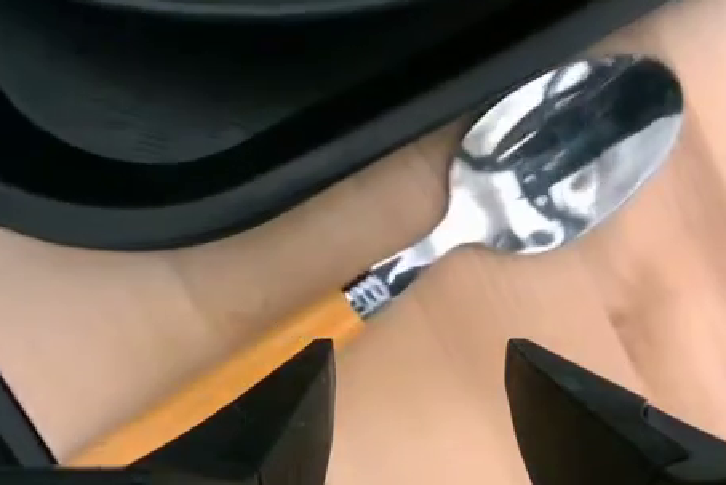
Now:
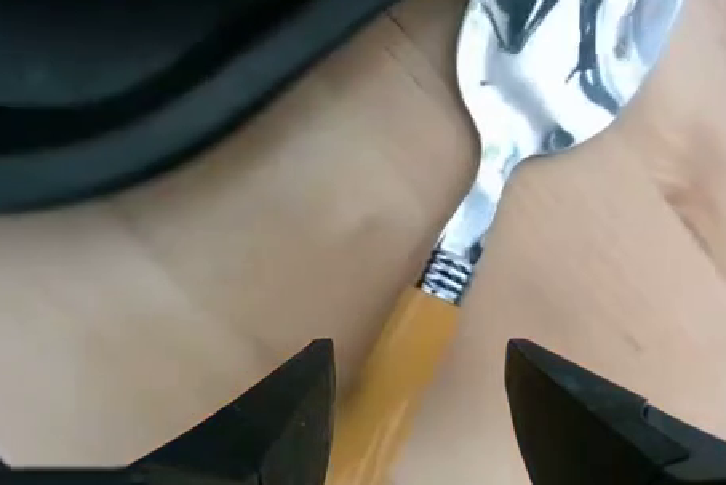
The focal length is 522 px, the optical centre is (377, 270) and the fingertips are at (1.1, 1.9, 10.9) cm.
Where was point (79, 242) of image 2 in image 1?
[140, 279]
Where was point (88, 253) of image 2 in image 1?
[145, 289]
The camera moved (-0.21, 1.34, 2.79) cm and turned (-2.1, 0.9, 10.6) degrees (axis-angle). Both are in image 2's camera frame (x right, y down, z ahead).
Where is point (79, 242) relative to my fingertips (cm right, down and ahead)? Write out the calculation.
Match in image 1: (140, 279)
Lens distortion: small
With the camera's turn undone = (140, 279) rotated by (2.1, -0.9, -10.6) degrees = (134, 304)
Disparity in y = 304 − 242 = 62 px
Pixels from centre = 304 − 270 = 34 px
Depth = (focal length × move down − pixels from centre × move ahead) ÷ disparity = (522 × 1.34 − 34 × 2.79) ÷ 62 = (699.48 − 94.86) ÷ 62 = 604.62 ÷ 62 = 9.8 cm
Right of the camera = (x − centre x) × depth ÷ focal length = (79 − 377) × 9.8 ÷ 522 = -5.6 cm
Down from the camera = (y − centre y) × depth ÷ focal length = (242 − 270) × 9.8 ÷ 522 = -0.5 cm
From the fingertips = (right, down, depth) − fingertips = (-5.6, -0.5, 9.8) − (1.1, 1.9, 10.9) = (-6.7, -2.4, -1.1) cm
Is that point where the fingertips would close? no
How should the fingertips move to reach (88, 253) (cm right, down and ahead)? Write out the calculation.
Match in image 1: (145, 289)
Lens distortion: small
With the camera's turn undone = (145, 289) rotated by (2.1, -0.9, -10.6) degrees = (141, 313)
Disparity in y = 313 − 253 = 60 px
Pixels from centre = 313 − 270 = 43 px
Depth = (focal length × move down − pixels from centre × move ahead) ÷ disparity = (522 × 1.34 − 43 × 2.79) ÷ 60 = (699.48 − 119.97) ÷ 60 = 579.51 ÷ 60 = 9.7 cm
Right of the camera = (x − centre x) × depth ÷ focal length = (88 − 377) × 9.7 ÷ 522 = -5.4 cm
Down from the camera = (y − centre y) × depth ÷ focal length = (253 − 270) × 9.7 ÷ 522 = -0.3 cm
From the fingertips = (right, down, depth) − fingertips = (-5.4, -0.3, 9.7) − (1.1, 1.9, 10.9) = (-6.5, -2.2, -1.2) cm
Is that point where the fingertips would close? no
